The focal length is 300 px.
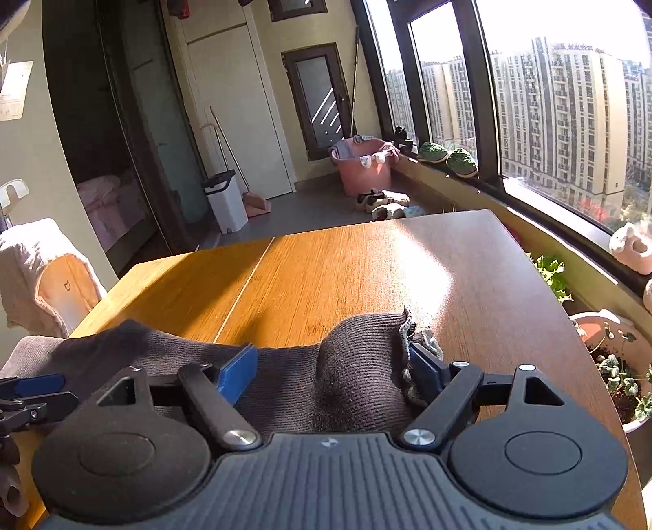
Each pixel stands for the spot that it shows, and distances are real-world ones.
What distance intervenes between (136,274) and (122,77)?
1383mm

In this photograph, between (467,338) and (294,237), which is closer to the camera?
(467,338)

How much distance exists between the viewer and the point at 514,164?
1008mm

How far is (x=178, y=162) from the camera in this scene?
1.870 m

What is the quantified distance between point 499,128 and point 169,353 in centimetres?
133.4

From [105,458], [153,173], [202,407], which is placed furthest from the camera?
[153,173]

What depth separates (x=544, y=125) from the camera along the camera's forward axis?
76.8cm

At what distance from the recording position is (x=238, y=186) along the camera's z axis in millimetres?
2044

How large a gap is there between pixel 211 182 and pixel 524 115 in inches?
67.21

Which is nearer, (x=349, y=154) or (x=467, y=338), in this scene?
(x=467, y=338)

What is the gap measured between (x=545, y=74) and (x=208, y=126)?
2.100 m

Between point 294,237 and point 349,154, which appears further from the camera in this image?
point 349,154

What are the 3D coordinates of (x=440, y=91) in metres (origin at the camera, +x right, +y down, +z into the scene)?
(0.592, -0.978, 1.324)

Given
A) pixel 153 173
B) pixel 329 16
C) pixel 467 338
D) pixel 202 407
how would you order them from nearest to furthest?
1. pixel 202 407
2. pixel 467 338
3. pixel 153 173
4. pixel 329 16

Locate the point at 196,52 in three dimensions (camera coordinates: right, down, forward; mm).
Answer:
(-997, -1661, 1654)

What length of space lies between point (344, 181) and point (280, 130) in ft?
2.276

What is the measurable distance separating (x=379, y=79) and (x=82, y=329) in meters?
2.384

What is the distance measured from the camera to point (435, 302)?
0.212m

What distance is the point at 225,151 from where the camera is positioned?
2040 mm

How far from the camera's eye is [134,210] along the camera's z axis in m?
1.810

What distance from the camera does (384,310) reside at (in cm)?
21.9

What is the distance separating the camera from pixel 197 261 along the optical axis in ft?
1.227

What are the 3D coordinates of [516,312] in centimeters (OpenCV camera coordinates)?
(13.0, 2.6, 18.1)
